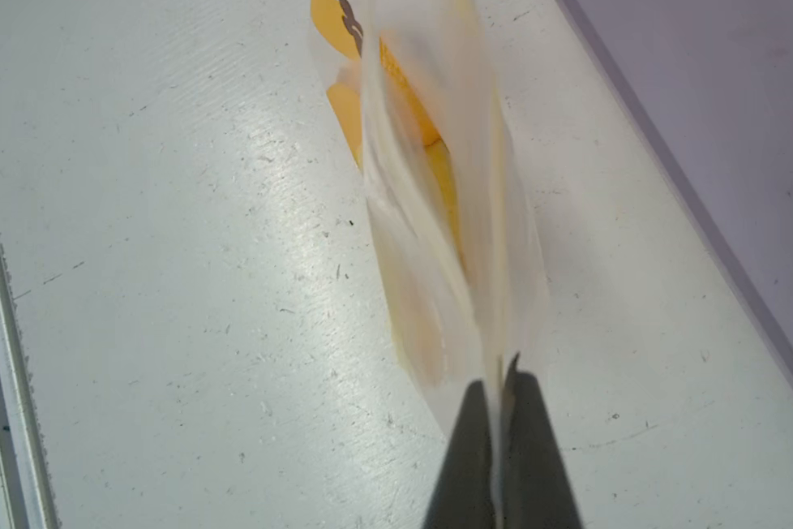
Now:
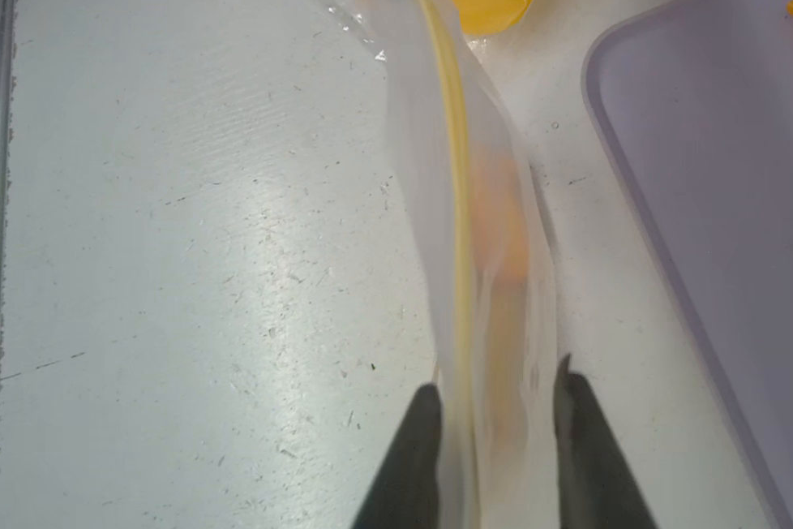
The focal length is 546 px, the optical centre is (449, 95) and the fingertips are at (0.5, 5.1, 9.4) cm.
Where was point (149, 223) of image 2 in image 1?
[118, 136]
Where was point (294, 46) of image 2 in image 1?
out of view
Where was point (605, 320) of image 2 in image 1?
[563, 140]
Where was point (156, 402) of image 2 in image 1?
[160, 291]
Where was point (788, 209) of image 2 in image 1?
[727, 0]
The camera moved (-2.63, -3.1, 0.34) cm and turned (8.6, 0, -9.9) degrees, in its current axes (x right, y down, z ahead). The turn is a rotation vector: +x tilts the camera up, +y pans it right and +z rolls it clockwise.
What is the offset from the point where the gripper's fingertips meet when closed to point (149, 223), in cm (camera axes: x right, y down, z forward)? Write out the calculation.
In image 1: (118, 136)
Lens distortion: small, but non-square pixels can throw off triangulation
Depth by eye ≈ 29.8 cm
Right of the camera ≈ -16.5 cm
Down from the camera ≈ 6.5 cm
Offset = (right, down, depth) - fingertips = (-16.5, 6.5, 29.8) - (0.5, 5.1, 9.4) = (-17.0, 1.4, 20.4) cm
Between the fingers? no
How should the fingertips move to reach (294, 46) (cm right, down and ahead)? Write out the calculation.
In image 1: out of view, so can't triangulate
Depth by eye ≈ 32.7 cm
Right of the camera = (x - centre x) · depth / focal length = (294 - 449) · 32.7 / 546 = -9.3 cm
Down from the camera = (y - centre y) · depth / focal length = (46 - 95) · 32.7 / 546 = -2.9 cm
Offset = (right, down, depth) - fingertips = (-9.3, -2.9, 32.7) - (0.5, 5.1, 9.4) = (-9.8, -8.0, 23.3) cm
Between the fingers? no
